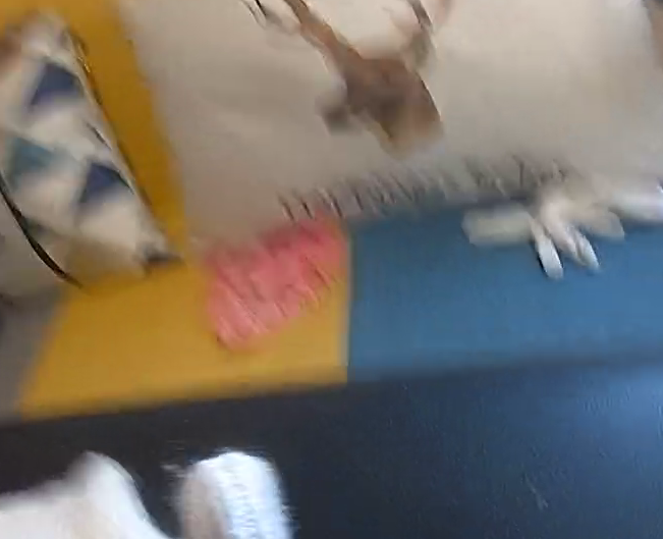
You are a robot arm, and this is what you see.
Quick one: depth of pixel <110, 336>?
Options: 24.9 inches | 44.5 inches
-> 24.9 inches
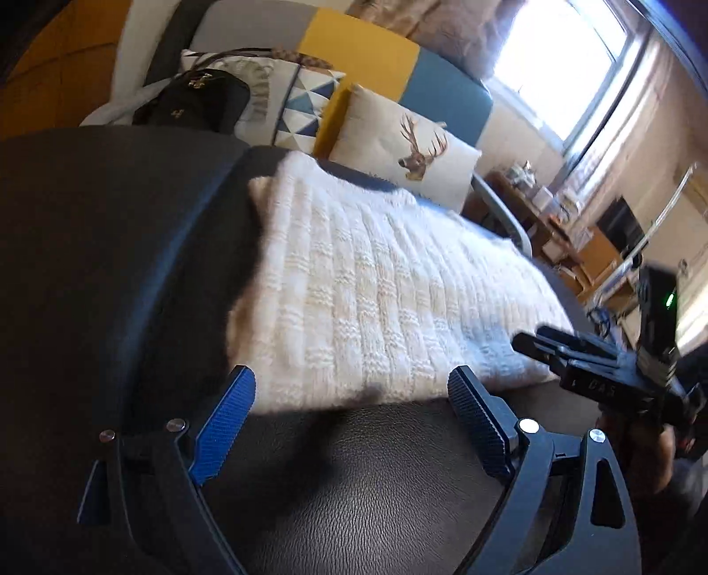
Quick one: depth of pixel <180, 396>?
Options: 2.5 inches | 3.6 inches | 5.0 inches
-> 5.0 inches
